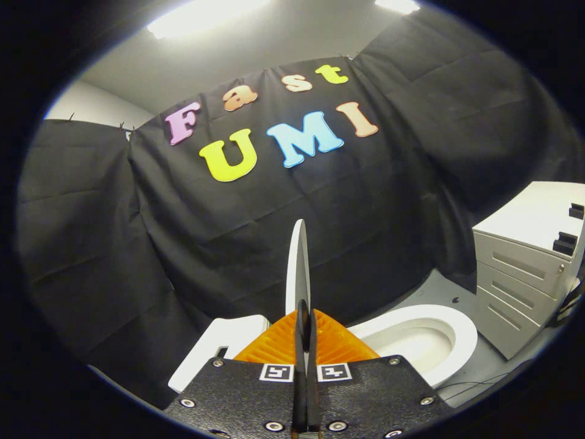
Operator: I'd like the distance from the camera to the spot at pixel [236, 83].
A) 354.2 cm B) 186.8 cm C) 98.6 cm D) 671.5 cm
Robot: C)
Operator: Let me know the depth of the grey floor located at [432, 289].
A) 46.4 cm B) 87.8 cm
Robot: B)
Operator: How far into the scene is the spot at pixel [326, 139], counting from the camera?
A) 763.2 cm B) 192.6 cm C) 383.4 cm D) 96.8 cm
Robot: D)
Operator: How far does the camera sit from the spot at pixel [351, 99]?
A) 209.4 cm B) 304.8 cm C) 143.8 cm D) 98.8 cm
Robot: D)
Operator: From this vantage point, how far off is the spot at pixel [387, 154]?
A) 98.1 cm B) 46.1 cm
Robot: A)
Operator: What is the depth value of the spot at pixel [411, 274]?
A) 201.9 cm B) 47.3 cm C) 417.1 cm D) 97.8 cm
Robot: D)
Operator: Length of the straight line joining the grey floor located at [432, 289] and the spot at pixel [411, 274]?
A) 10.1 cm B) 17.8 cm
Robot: B)
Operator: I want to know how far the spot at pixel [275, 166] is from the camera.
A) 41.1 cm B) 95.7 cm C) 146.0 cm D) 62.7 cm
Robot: B)
